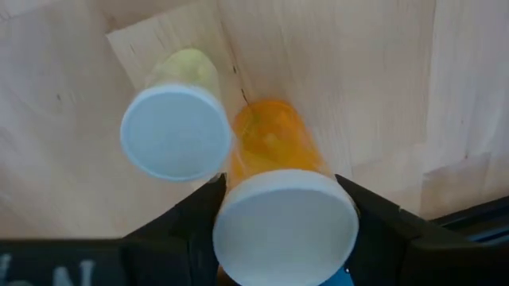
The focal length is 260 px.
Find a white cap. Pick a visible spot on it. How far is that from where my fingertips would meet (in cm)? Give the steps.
Where the fingertips would meet: pixel (277, 185), depth ≈ 10.9 cm
White cap: pixel (176, 131), depth ≈ 6.1 cm
Forward = object depth - fingertip depth = 6.1 - 10.9 = -4.8 cm
Right of the fingertips ≈ -2.9 cm
Down from the fingertips ≈ -2.1 cm
Straight-line distance = √(forward² + right² + down²) = √((-4.8)² + (-2.9)² + (-2.1)²) = 6.0 cm
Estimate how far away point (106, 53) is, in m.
0.106
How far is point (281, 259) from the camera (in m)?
0.078
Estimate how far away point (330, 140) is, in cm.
14.3
